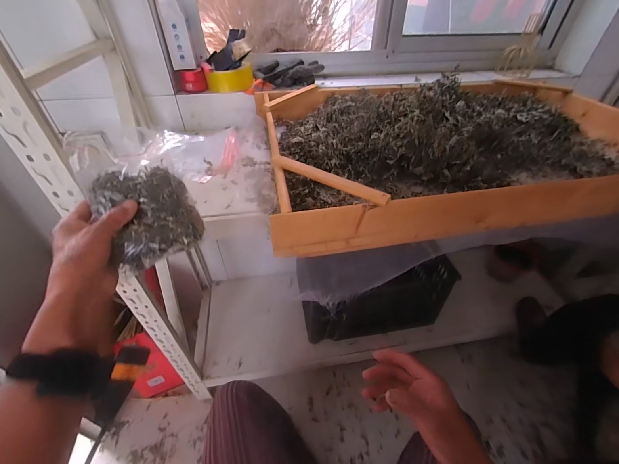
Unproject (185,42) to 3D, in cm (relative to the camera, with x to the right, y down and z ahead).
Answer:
(-29.6, -45.4, 67.8)

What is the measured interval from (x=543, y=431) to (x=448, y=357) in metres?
0.353

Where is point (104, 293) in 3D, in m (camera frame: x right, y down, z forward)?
(-0.216, 0.065, 0.297)

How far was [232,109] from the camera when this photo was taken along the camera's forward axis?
2.482ft

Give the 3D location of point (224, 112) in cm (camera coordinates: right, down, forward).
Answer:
(-22.9, -32.0, 75.9)

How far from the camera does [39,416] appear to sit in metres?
0.240

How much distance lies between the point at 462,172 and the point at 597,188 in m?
0.197

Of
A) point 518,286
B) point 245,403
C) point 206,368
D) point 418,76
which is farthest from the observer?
point 518,286

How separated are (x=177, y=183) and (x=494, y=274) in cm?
138.3

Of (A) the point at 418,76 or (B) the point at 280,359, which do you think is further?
(B) the point at 280,359

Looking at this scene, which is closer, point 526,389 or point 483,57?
point 483,57

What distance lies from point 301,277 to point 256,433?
0.688 meters

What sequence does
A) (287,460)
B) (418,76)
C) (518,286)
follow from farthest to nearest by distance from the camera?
(518,286) > (418,76) > (287,460)

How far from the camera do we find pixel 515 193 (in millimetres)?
414

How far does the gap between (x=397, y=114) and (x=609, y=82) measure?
3.237 ft

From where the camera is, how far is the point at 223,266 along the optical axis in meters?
1.181

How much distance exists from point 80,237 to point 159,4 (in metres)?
0.602

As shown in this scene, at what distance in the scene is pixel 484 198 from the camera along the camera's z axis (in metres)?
0.413

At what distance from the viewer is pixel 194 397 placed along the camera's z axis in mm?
1016

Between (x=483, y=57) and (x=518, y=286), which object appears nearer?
(x=483, y=57)

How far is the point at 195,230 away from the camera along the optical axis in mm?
362

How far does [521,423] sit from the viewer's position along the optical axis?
0.994 metres

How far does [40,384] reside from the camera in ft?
0.789
